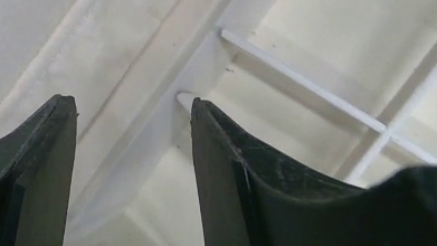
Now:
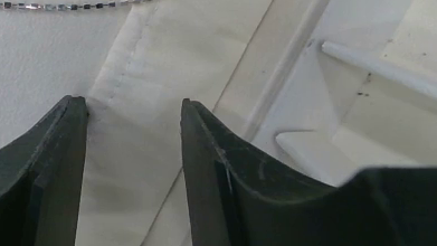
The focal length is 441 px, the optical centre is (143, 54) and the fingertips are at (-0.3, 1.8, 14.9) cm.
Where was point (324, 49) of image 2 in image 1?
[223, 35]
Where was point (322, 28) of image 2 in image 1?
[223, 18]
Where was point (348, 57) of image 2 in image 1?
[238, 42]
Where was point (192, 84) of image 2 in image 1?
[122, 49]
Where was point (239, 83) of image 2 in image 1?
[153, 51]
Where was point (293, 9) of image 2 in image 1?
[202, 0]
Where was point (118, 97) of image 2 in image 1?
[66, 53]
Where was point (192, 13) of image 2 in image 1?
out of view
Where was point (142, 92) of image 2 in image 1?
[85, 51]
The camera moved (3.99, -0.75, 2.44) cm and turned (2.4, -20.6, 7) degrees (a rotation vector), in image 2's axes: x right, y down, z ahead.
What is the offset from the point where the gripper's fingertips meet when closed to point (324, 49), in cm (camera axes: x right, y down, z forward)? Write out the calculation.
Same point in image 1: (223, 35)
Lens distortion: small
Without the rotation = (223, 35) rotated by (-2.4, 20.6, -7) degrees = (404, 31)
Disparity in x = 404 - 324 = 80 px
Pixels from centre = 404 - 143 = 261 px
Depth = (focal length * move right - pixels from centre * move ahead) / disparity = (441 * 3.99 - 261 * 2.44) / 80 = (1759.59 - 636.84) / 80 = 1122.75 / 80 = 14.0 cm
Right of the camera = (x - centre x) * depth / focal length = (324 - 143) * 14.0 / 441 = 5.7 cm
Down from the camera = (y - centre y) * depth / focal length = (49 - 54) * 14.0 / 441 = -0.2 cm
From the fingertips = (right, down, depth) - fingertips = (5.7, -0.2, 14.0) - (-0.3, 1.8, 14.9) = (6.0, -2.0, -0.9) cm
Between the fingers? no
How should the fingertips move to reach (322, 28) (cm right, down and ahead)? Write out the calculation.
Same point in image 1: (223, 18)
Lens distortion: small
Without the rotation = (223, 18) rotated by (-2.4, 20.6, -7) degrees = (401, 11)
Disparity in x = 401 - 322 = 79 px
Pixels from centre = 401 - 143 = 258 px
Depth = (focal length * move right - pixels from centre * move ahead) / disparity = (441 * 3.99 - 258 * 2.44) / 79 = (1759.59 - 629.52) / 79 = 1130.07 / 79 = 14.3 cm
Right of the camera = (x - centre x) * depth / focal length = (322 - 143) * 14.3 / 441 = 5.8 cm
Down from the camera = (y - centre y) * depth / focal length = (28 - 54) * 14.3 / 441 = -0.8 cm
From the fingertips = (right, down, depth) - fingertips = (5.8, -0.8, 14.3) - (-0.3, 1.8, 14.9) = (6.1, -2.6, -0.6) cm
Between the fingers? no
